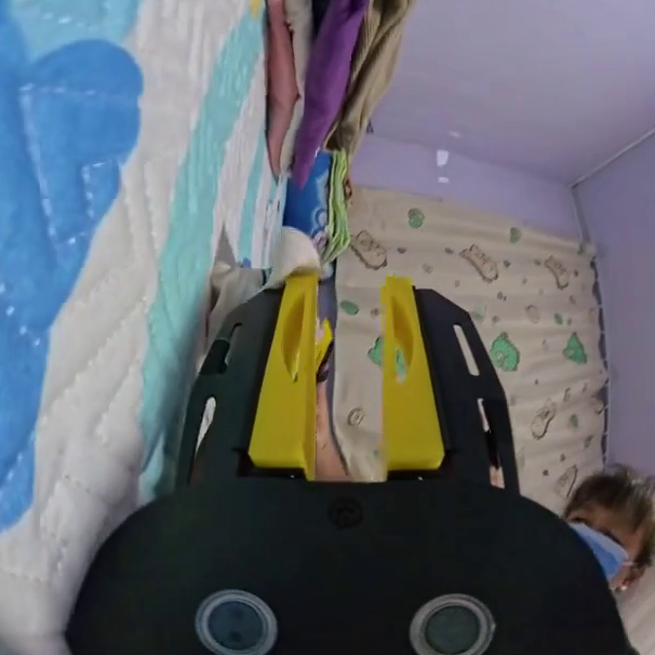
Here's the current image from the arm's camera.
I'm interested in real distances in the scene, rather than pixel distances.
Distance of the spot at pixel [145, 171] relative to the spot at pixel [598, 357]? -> approx 231.3 cm
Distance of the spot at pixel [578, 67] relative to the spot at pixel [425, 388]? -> approx 180.0 cm
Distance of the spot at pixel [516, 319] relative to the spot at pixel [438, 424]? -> approx 164.8 cm
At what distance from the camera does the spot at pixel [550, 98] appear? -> It's 100.3 cm away.
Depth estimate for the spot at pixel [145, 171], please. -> Close to 7.1 cm.
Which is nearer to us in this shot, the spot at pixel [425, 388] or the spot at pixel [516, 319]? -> The spot at pixel [425, 388] is closer.
